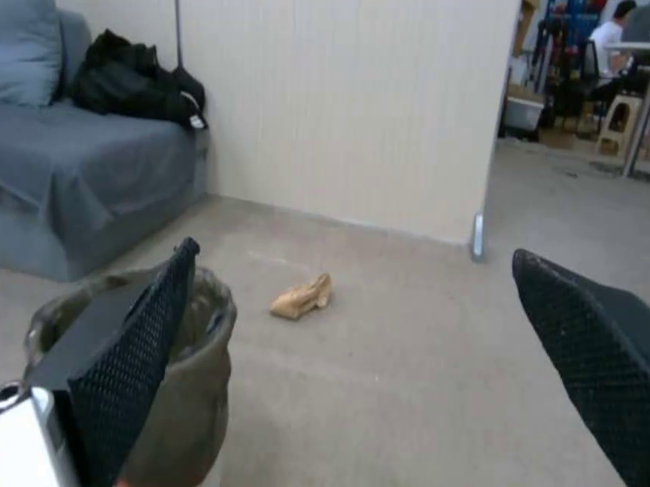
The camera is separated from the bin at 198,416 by 45.8cm.
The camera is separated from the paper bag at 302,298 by 103.0cm.
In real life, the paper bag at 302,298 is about 19.4cm long.
